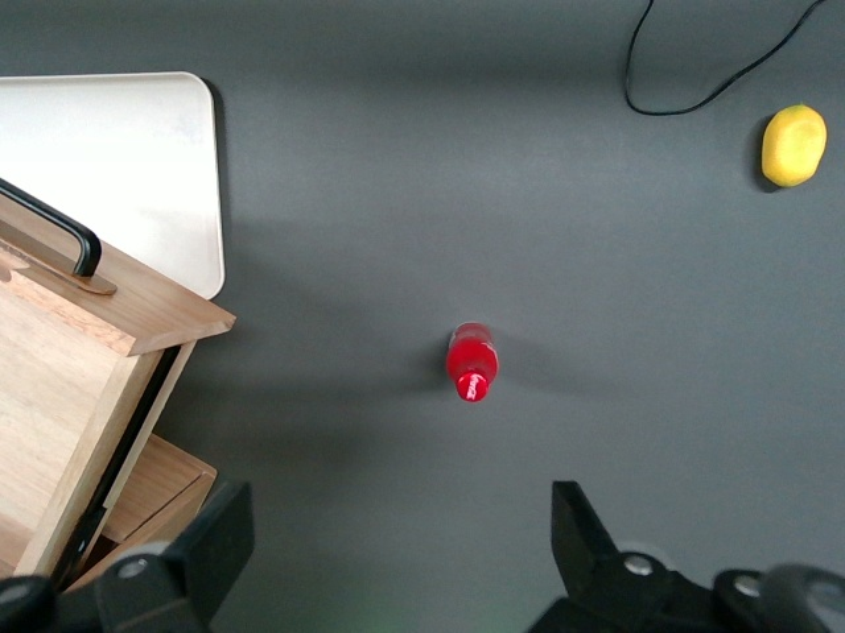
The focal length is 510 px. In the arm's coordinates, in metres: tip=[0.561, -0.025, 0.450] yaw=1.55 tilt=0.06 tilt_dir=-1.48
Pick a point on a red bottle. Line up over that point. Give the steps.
Red bottle: at (470, 359)
Where the gripper would land: (446, 308)
Gap right in the picture ≈ 0.027 m
Gap up in the picture ≈ -0.029 m
Picture right, in the arm's axes = (cos(yaw), sin(yaw)) = (cos(1.55), sin(1.55)) = (0.021, 1.000)
Picture up, in the arm's axes = (-sin(yaw), cos(yaw)) = (-1.000, 0.021)
Move = gap right × picture right + gap up × picture up = 0.027 × (0.021, 1.000) + (-0.029) × (-1.000, 0.021) = (0.030, 0.026) m
Goal = tip + move = (0.561, -0.025) + (0.030, 0.026) = (0.591, 0.001) m
Length of the move = √(0.030² + 0.026²) = 0.040 m
Lined up already (within 0.02 m)? 0.040 ≥ 0.02, so no
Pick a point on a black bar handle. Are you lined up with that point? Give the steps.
Black bar handle: at (89, 243)
Where the gripper would land: (446, 308)
Gap right in the picture ≈ -0.243 m
Gap up in the picture ≈ 0.082 m
Picture right, in the arm's axes = (cos(yaw), sin(yaw)) = (cos(1.55), sin(1.55)) = (0.021, 1.000)
Picture up, in the arm's axes = (-sin(yaw), cos(yaw)) = (-1.000, 0.021)
Move = gap right × picture right + gap up × picture up = -0.243 × (0.021, 1.000) + 0.082 × (-1.000, 0.021) = (-0.087, -0.241) m
Goal = tip + move = (0.561, -0.025) + (-0.087, -0.241) = (0.474, -0.266) m
Length of the move = √((-0.087)² + (-0.241)²) = 0.256 m
Lined up (within 0.02 m)? 0.256 ≥ 0.02, so no
